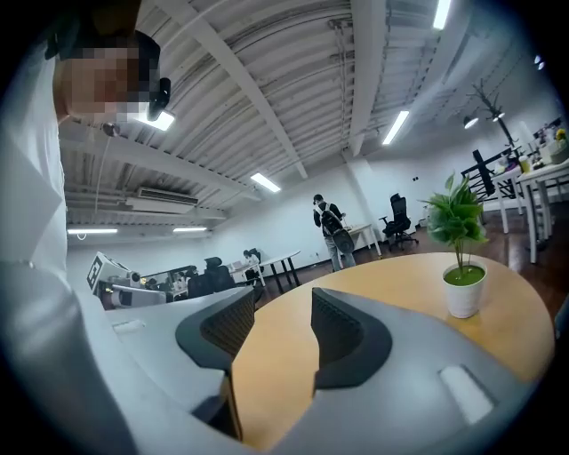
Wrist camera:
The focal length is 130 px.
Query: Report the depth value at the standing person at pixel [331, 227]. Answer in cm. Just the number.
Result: 228.8
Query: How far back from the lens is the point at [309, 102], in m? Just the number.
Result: 1.821
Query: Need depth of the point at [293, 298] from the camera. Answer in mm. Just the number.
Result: 697
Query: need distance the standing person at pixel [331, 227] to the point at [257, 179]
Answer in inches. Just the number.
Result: 68.6
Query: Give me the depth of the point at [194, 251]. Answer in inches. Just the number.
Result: 205.8
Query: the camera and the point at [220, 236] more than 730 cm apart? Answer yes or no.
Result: no
